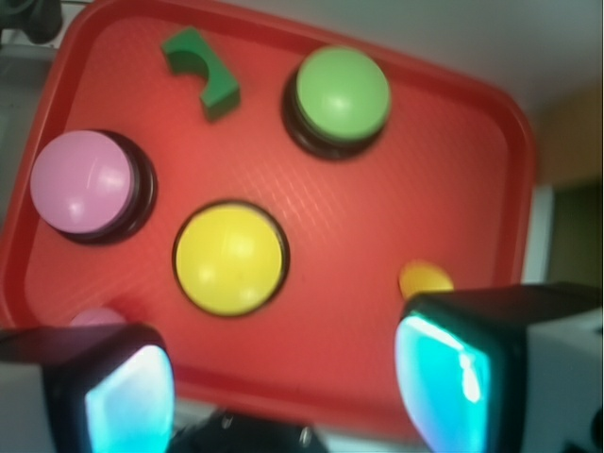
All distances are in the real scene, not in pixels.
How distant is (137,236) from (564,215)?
1.226ft

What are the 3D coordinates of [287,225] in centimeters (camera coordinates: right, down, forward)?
(0.0, -0.5, 25.2)

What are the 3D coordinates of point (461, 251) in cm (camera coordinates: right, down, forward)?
(15.2, 1.8, 26.5)

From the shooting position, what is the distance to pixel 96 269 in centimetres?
23.7

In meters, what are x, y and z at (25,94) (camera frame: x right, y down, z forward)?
(-0.234, -0.122, 0.254)

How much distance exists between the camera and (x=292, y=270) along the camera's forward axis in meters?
0.25

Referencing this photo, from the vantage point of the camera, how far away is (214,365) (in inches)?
9.44

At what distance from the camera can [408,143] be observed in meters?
0.27

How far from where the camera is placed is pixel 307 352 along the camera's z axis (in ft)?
0.81

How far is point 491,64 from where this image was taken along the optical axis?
0.25m

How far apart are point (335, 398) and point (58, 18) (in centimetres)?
40.4

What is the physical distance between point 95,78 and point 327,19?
0.20 metres

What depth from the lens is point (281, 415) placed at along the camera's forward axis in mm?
228

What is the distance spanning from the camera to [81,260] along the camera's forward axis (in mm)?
237

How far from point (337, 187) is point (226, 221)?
0.327ft

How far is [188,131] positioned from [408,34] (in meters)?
0.20

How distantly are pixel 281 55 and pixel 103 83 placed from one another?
5.97 inches

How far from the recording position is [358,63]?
223mm
